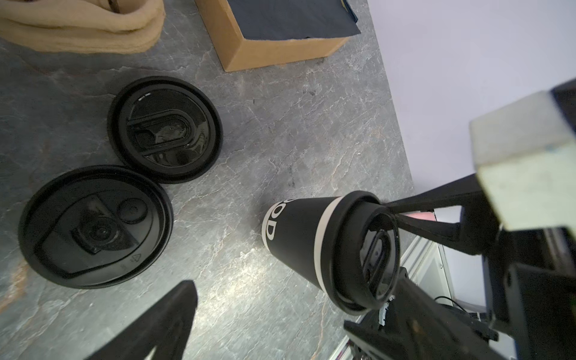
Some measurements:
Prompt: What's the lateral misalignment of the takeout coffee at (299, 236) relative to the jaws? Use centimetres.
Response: right: 0.8

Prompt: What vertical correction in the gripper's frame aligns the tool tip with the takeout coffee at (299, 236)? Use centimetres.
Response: down: 2.9

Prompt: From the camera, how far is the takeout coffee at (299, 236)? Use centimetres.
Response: 16.9

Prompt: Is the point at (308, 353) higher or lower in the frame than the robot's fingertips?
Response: lower

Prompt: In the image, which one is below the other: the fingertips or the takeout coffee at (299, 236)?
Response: the fingertips

